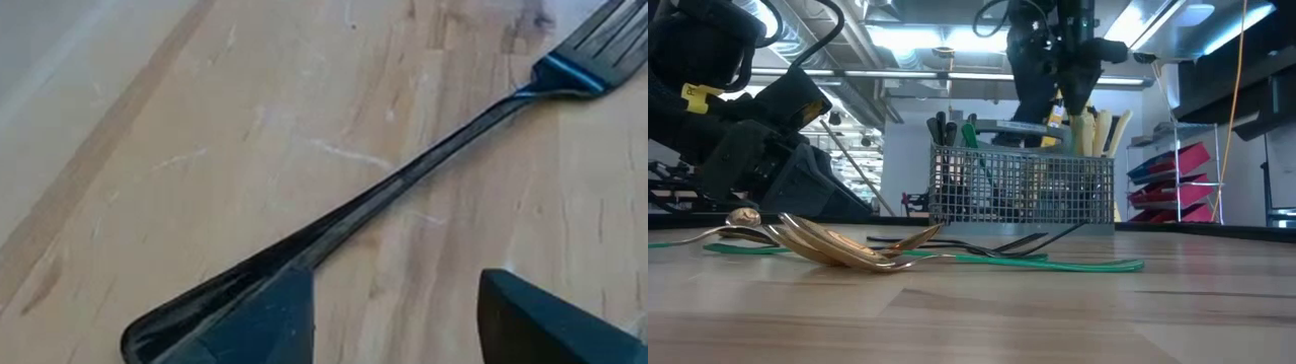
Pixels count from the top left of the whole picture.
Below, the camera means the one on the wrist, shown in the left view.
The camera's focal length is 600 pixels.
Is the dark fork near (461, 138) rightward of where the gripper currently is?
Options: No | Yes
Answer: Yes
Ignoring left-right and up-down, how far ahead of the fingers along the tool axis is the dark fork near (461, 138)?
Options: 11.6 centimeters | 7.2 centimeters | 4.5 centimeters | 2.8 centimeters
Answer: 7.2 centimeters
